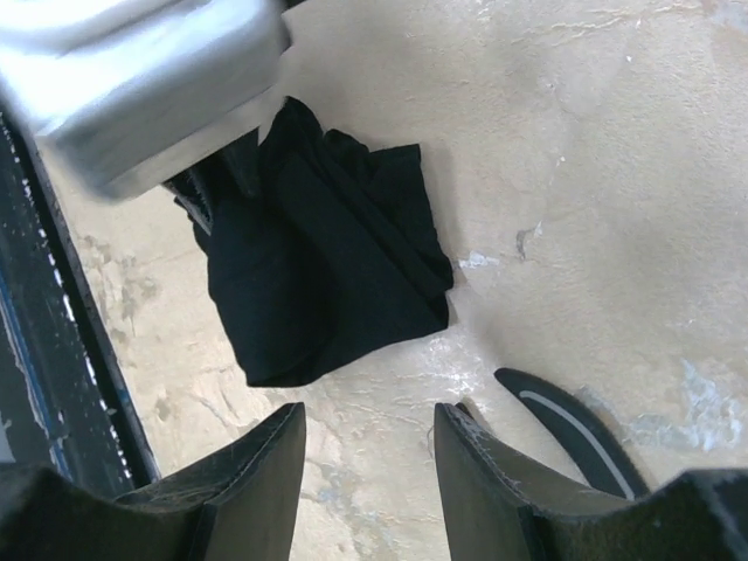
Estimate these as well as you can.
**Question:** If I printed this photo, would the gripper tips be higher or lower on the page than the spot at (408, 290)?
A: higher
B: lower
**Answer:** B

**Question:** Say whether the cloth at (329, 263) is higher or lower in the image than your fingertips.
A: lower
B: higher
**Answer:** B

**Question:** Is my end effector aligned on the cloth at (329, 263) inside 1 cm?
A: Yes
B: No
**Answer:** B

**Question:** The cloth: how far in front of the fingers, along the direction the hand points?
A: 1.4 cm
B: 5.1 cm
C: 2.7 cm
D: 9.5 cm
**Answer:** D

